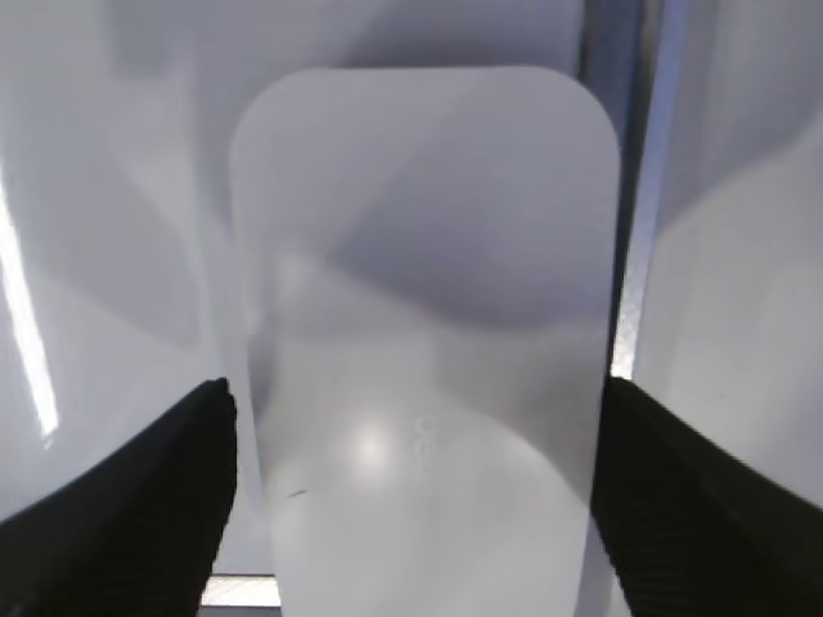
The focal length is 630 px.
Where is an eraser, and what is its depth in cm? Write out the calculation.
Position in the image: (425, 321)
Edges: (252, 341), (606, 341)
Apparent size = 606 − 252 = 354 px
Actual size ≈ 6.0 cm
Distance = focal length × actual size / apparent size = 630 × 6.0 / 354 = 10.7 cm
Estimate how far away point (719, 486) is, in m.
0.08
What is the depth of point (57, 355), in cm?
15.4
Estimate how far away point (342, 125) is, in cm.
10.0
